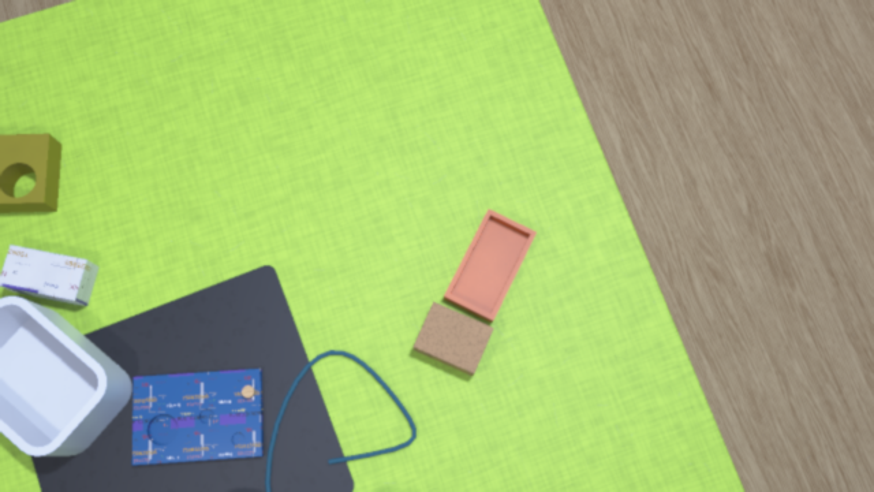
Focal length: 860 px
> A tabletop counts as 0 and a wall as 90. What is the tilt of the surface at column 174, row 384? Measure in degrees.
0°
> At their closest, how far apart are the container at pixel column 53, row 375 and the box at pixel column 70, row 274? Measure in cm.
1.1 centimetres
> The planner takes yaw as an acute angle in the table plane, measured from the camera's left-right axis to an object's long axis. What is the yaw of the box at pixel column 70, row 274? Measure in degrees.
11°
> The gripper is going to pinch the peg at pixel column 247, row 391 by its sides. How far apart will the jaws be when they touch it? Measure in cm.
1.2 centimetres
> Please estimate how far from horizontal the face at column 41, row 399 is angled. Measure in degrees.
0°
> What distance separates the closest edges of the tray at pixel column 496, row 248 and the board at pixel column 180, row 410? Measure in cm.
20.7 centimetres
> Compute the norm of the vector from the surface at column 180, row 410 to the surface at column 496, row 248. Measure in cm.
37.5 centimetres
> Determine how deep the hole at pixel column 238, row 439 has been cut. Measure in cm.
0.4 centimetres
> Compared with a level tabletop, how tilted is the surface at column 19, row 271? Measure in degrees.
0°
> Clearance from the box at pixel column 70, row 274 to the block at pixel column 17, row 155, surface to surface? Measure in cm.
4.6 centimetres
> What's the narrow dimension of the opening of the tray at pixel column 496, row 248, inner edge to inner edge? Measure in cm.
4.8 centimetres
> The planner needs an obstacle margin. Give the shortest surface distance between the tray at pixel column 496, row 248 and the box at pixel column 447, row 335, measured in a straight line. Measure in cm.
0.9 centimetres
